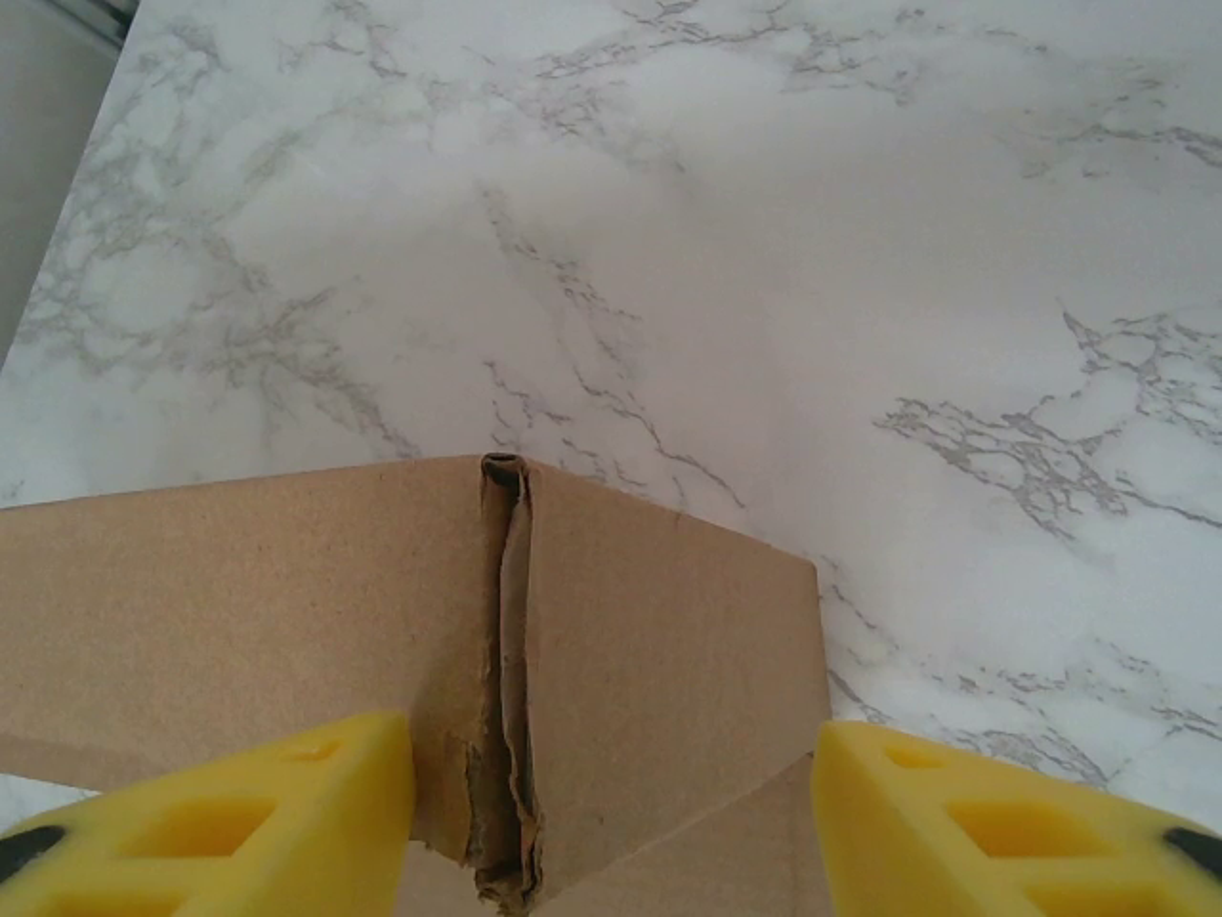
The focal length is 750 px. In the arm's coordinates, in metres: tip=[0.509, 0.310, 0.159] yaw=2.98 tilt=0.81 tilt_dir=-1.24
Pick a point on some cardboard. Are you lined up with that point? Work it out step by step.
Cardboard: pixel (600, 660)
Where the gripper would land if lowered vertically: (712, 732)
Error right in the picture ≈ -0.005 m
Error up in the picture ≈ 0.012 m
Picture right, in the arm's axes = (cos(yaw), sin(yaw)) = (cos(2.98), sin(2.98)) = (-0.987, 0.161)
Picture up, in the arm's axes = (-sin(yaw), cos(yaw)) = (-0.161, -0.987)
Move = error right × picture right + error up × picture up = -0.005 × (-0.987, 0.161) + 0.012 × (-0.161, -0.987) = (0.003, -0.013) m
Target = tip + move = (0.509, 0.310) + (0.003, -0.013) = (0.512, 0.297) m
Length of the move = √(0.003² + (-0.013)²) = 0.013 m
Lined up (within 0.02 m)? 0.013 < 0.02, so yes
